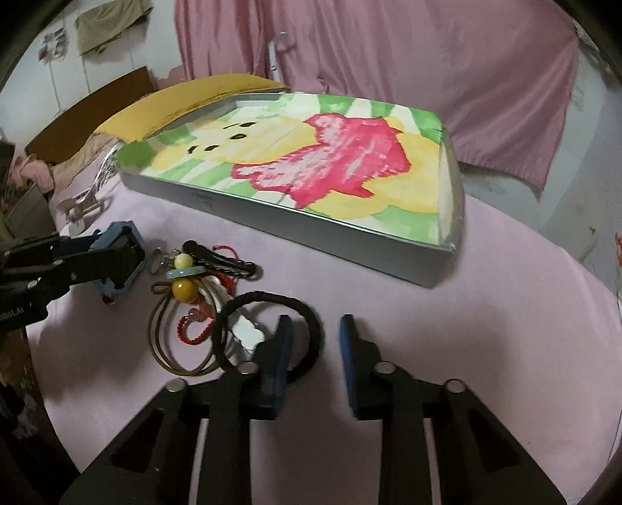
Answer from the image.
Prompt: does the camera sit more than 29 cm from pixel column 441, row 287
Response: no

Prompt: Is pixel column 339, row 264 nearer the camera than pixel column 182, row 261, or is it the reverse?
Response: pixel column 182, row 261

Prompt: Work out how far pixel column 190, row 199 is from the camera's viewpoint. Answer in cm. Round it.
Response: 17 cm

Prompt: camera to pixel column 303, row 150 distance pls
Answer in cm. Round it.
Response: 24 cm

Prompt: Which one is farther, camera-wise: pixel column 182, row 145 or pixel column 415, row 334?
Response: pixel column 182, row 145

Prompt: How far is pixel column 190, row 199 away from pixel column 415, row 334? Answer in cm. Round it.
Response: 19 cm

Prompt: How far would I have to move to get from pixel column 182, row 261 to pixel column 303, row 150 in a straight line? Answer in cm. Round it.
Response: 18 cm

